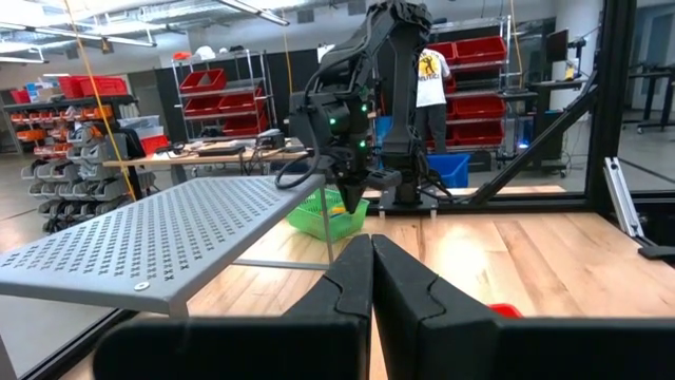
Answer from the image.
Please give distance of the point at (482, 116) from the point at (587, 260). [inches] 129.7 inches
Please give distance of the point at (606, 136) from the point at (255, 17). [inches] 186.0 inches
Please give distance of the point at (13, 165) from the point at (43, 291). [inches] 211.2 inches
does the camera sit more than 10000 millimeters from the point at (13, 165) No
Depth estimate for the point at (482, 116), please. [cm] 347.8 centimeters
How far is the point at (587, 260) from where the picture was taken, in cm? 49.7 centimeters
